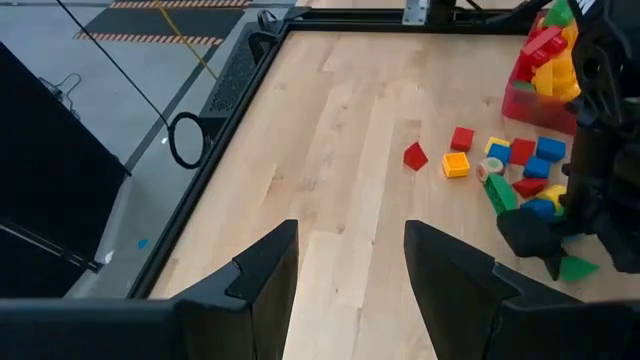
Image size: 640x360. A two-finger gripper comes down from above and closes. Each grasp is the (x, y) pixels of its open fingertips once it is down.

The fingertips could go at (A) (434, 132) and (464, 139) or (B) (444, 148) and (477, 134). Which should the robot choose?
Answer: B

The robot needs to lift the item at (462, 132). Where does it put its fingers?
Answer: [[446, 138], [477, 145]]

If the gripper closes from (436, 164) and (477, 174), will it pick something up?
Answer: No

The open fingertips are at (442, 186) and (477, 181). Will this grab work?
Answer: No

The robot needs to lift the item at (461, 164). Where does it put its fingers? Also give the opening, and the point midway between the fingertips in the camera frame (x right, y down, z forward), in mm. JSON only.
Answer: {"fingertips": [[437, 169], [471, 165]], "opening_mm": 54, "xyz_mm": [210, -25, 515]}

